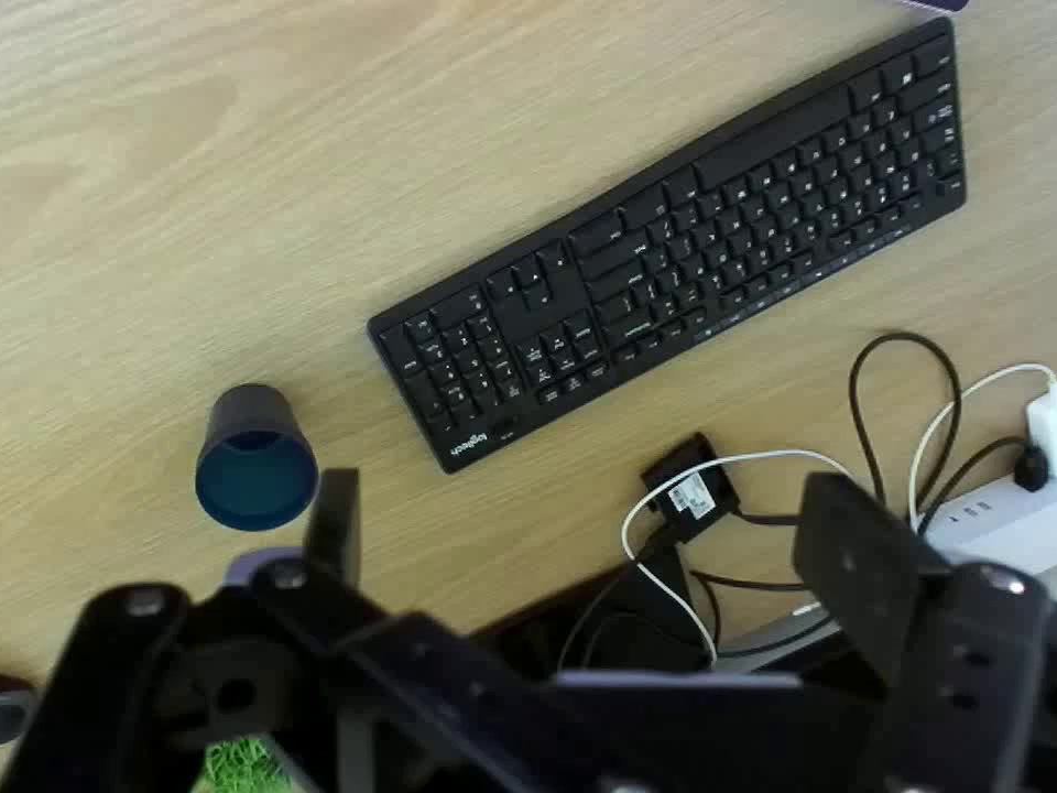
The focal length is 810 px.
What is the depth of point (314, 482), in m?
0.527
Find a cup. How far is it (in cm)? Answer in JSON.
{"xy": [257, 458], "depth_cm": 51.8}
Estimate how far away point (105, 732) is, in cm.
8.5
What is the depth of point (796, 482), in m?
0.744
